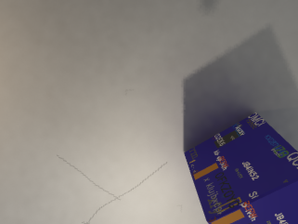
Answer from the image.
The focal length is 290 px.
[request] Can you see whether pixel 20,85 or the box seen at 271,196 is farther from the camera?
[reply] pixel 20,85
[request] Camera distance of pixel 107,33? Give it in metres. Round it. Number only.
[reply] 0.14
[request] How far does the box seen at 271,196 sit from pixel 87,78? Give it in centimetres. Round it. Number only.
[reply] 10
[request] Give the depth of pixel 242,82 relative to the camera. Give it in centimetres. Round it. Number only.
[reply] 15
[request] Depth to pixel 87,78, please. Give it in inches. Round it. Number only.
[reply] 6
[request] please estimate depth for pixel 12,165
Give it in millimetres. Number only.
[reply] 161
